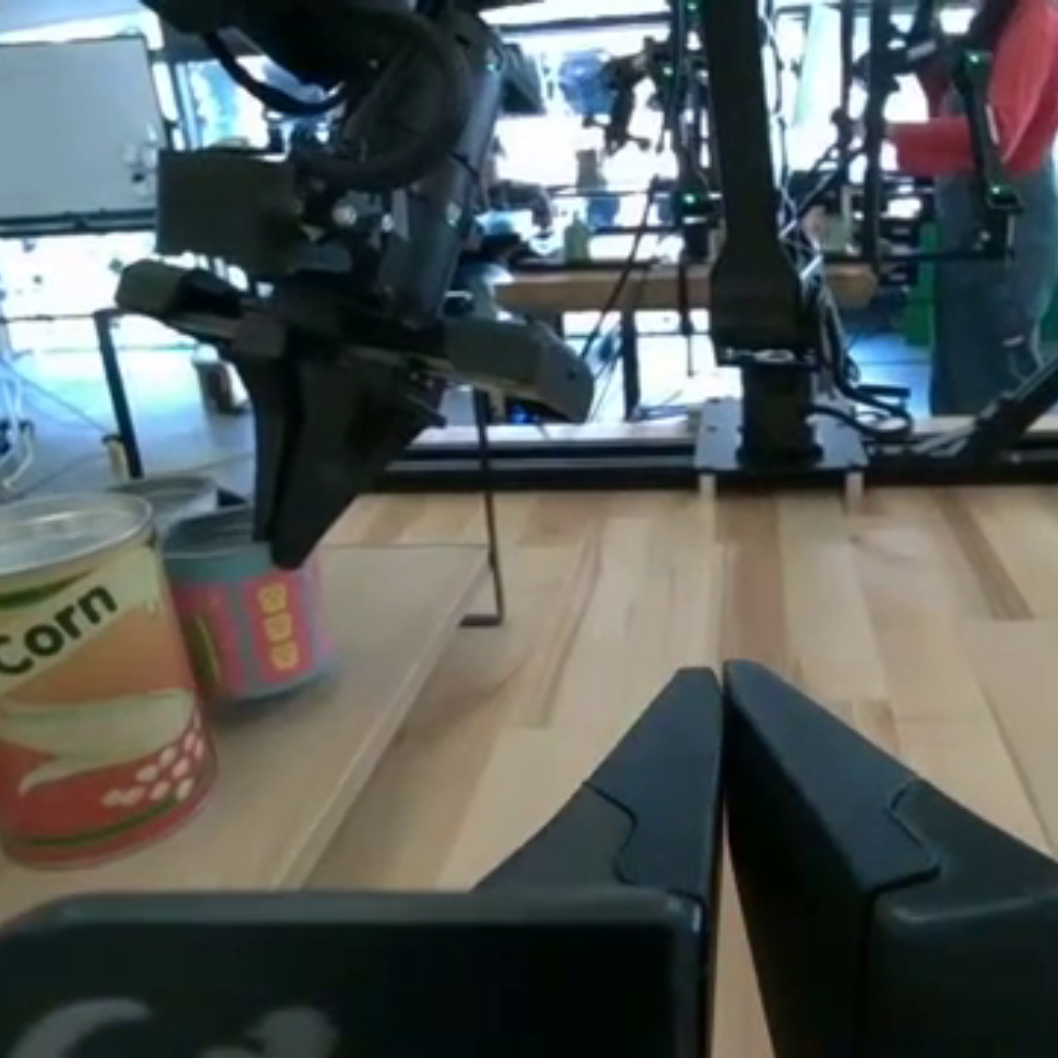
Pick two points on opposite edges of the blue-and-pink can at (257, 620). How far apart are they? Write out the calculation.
Physical size ≈ 7.5 cm
Endpoints: (227, 510), (278, 694)
Size in the image = √((278 - 227)² + (694 - 510)²) = 191 px
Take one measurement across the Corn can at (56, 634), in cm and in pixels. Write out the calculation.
Physical size ≈ 11.4 cm
Endpoints: (13, 504), (128, 849)
Size in the image = √((128 - 13)² + (849 - 504)²) = 364 px
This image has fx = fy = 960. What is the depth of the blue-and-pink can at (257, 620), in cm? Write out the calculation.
Depth = focal length × physical size / size in the image = 960 × 7.5 / 191 = 37.7 cm
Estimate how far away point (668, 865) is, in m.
0.062
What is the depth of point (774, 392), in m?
0.699
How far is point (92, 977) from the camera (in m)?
0.036
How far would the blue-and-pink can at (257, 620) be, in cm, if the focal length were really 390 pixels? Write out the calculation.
Depth = focal length × physical size / size in the image = 390 × 7.5 / 191 = 15.3 cm
